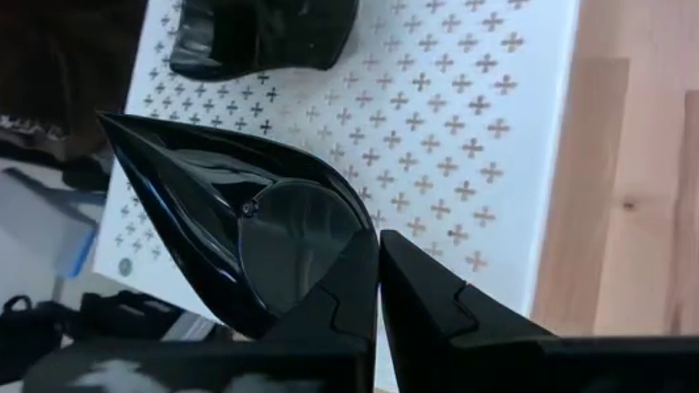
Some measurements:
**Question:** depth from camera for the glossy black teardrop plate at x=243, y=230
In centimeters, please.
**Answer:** 11.7

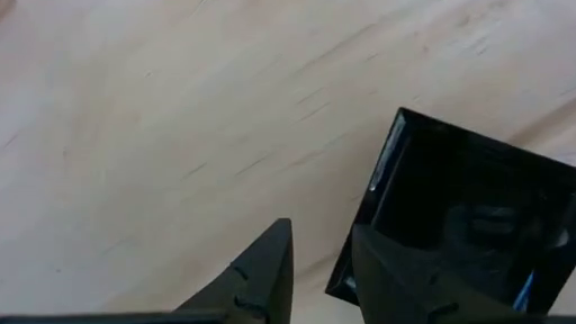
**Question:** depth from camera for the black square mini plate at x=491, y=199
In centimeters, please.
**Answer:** 10.0

